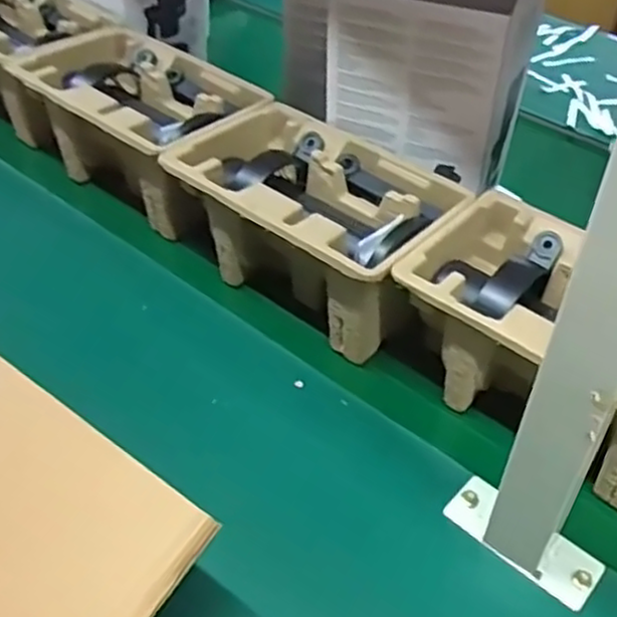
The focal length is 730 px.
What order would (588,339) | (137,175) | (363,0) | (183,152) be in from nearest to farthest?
(588,339) < (363,0) < (183,152) < (137,175)

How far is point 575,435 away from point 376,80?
1.206 feet

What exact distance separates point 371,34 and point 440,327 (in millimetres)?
246

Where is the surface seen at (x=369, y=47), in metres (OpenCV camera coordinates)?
(0.050, -0.215, 0.592)

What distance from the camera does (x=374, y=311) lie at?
54.1cm

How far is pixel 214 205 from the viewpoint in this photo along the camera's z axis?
0.60 metres

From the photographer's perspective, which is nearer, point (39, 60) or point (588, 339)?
point (588, 339)

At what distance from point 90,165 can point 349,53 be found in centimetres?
29.6

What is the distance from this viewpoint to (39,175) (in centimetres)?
85.4

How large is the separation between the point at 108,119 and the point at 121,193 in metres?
0.15

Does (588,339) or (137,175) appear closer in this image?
(588,339)

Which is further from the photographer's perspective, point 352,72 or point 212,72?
point 212,72

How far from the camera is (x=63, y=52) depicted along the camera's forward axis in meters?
0.73

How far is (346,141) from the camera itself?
629mm

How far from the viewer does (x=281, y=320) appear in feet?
2.05

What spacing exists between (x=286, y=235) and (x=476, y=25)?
0.723 feet

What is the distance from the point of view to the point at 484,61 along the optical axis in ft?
1.85

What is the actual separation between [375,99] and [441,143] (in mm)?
69

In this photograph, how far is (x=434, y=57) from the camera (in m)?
0.57

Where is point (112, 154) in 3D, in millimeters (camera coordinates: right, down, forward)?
(-191, -151, 729)

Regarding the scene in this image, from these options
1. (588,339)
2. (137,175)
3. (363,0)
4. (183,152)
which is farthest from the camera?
(137,175)

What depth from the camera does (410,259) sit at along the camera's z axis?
19.98 inches

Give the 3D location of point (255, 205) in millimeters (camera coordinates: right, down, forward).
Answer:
(-39, -77, 549)
